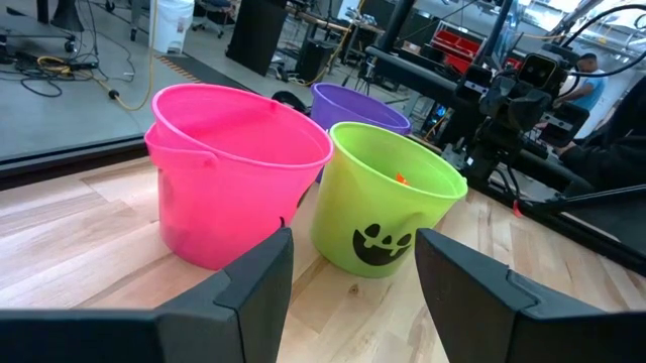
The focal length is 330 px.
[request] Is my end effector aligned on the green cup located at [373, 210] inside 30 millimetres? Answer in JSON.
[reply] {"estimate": false}
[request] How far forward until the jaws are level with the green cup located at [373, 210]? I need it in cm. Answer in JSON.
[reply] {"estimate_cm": 16.0}
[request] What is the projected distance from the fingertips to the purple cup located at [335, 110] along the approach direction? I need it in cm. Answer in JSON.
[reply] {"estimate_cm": 32.0}
